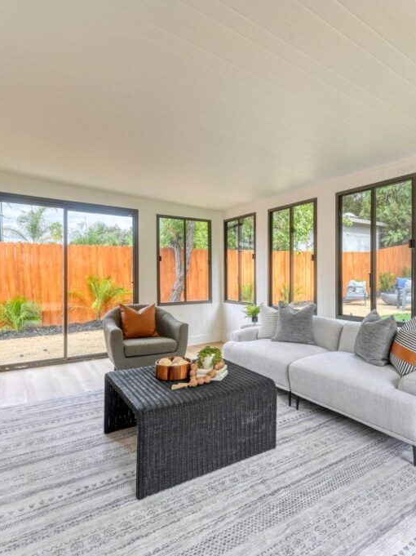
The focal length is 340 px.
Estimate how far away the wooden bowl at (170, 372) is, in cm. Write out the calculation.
Opposite edges: (155, 373), (189, 371)
Real size ≈ 25.4 cm
Size in pixels = √((189 − 155)² + (373 − 371)²) = 34 px
Depth = focal length × real size / size in pixels = 340 × 25.4 / 34 = 254.0 cm
